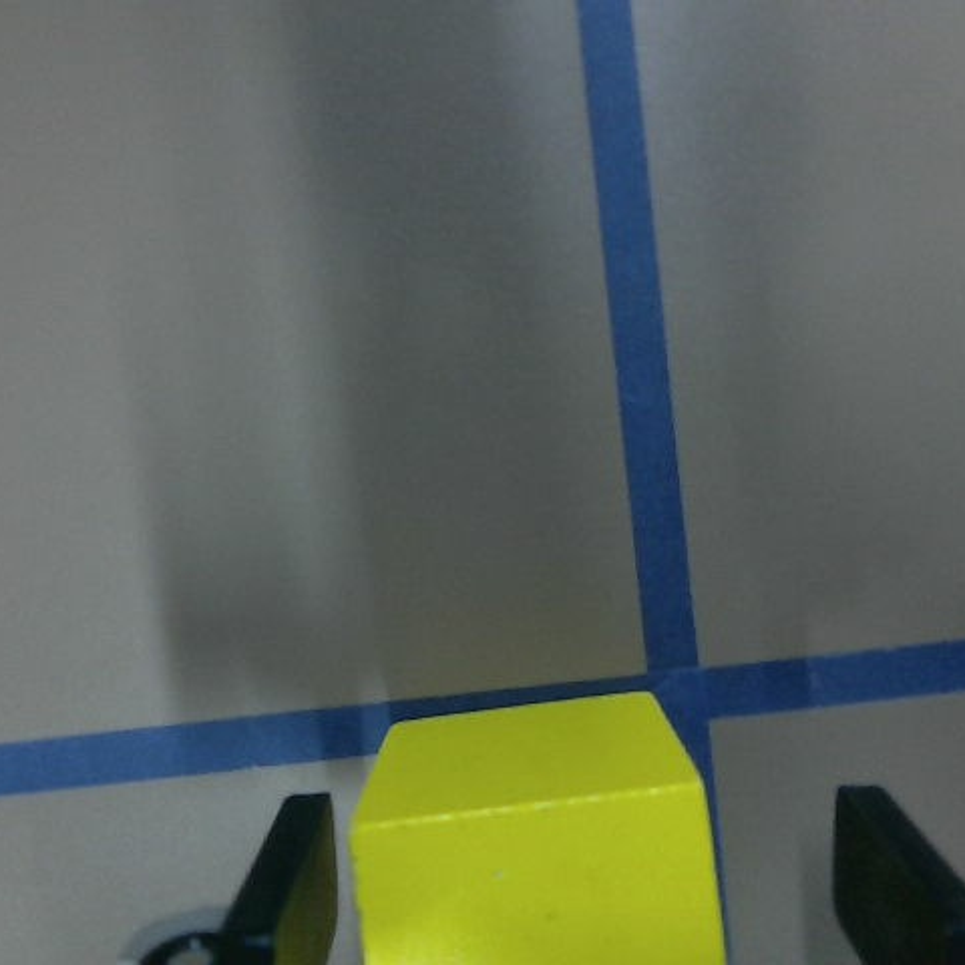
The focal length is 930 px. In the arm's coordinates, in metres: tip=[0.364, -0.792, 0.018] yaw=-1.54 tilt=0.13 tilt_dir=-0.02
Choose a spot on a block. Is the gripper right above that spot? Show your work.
Block: pixel (531, 833)
Going straight down, the gripper lands at: (580, 820)
Gap right in the image ≈ -0.010 m
Gap up in the image ≈ 0.010 m
Image right, in the arm's axes = (cos(yaw), sin(yaw)) = (cos(-1.54), sin(-1.54)) = (0.031, -1.000)
Image up, in the arm's axes = (-sin(yaw), cos(yaw)) = (1.000, 0.031)
Move = gap right * image right + gap up * image up = -0.010 * (0.031, -1.000) + 0.010 * (1.000, 0.031) = (0.010, 0.010) m
Target = tip + move = (0.364, -0.792) + (0.010, 0.010) = (0.374, -0.782) m
Length of the move = sqrt(0.010^2 + 0.010^2) = 0.014 m
Lined up (within 0.02 m)? 0.014 < 0.02, so yes
